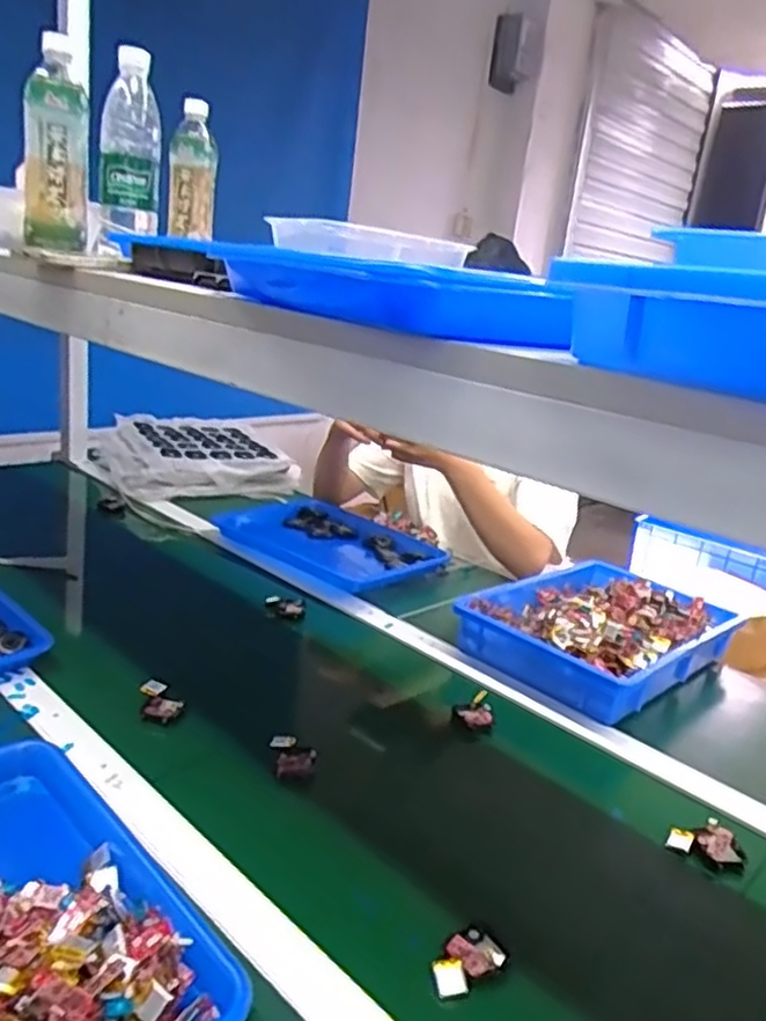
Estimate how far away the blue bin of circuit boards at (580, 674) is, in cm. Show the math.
Endpoints: (465, 595), (687, 680)
Actual size ≈ 30.6 cm
Apparent size = √((687 - 465)² + (680 - 595)²) = 238 px
Focal length ≈ 770 px
Depth = focal length × actual size / apparent size = 770 × 30.6 / 238 = 99.0 cm
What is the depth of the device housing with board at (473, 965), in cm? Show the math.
Endpoints: (436, 994), (504, 948)
Actual size ≈ 5.7 cm
Apparent size = √((504 - 436)² + (994 - 948)²) = 82 px
Depth = focal length × actual size / apparent size = 770 × 5.7 / 82 = 53.5 cm
